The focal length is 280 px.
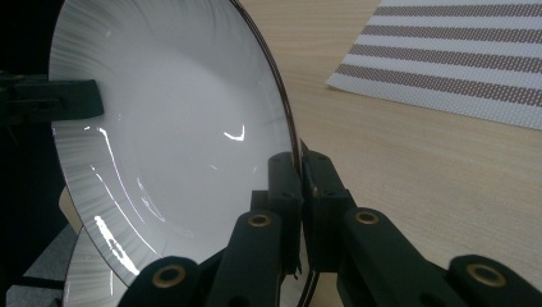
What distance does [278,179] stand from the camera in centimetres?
8.8

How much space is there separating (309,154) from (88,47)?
147mm

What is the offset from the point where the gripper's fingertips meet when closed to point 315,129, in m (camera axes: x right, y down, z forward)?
(0.025, -0.024, 0.097)

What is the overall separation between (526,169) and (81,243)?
265mm

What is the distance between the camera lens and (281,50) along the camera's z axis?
10.79 inches

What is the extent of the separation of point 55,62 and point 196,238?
5.40 inches

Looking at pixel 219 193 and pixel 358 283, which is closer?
pixel 358 283

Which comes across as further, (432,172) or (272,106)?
(432,172)

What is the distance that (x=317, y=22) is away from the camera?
27.2cm

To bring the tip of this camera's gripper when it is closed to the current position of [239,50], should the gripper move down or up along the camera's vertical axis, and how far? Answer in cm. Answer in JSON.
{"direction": "up", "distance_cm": 5.1}

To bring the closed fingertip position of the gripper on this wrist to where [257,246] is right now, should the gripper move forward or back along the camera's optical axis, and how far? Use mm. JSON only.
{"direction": "back", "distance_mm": 52}

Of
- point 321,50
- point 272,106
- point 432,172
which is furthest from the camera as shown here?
point 321,50

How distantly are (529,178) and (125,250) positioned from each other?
0.237 metres

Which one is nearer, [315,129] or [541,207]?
[541,207]

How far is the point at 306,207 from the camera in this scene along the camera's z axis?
0.286 feet

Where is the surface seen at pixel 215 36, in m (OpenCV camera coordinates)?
(-0.025, -0.053, 0.125)

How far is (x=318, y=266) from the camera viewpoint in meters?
0.077

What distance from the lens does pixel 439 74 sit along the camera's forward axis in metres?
0.185

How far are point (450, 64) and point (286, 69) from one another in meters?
0.129

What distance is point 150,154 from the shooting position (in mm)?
184

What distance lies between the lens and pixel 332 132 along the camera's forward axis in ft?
0.658

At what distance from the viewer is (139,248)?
18.6cm

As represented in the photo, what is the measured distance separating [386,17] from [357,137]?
11.9cm

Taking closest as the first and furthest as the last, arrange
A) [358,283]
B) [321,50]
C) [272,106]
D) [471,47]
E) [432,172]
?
1. [358,283]
2. [272,106]
3. [432,172]
4. [471,47]
5. [321,50]

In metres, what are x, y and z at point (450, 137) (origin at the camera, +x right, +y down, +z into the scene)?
(0.106, -0.009, 0.163)

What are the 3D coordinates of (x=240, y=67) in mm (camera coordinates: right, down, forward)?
(-14, -39, 127)

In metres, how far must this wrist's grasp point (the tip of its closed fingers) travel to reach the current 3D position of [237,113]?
0.051
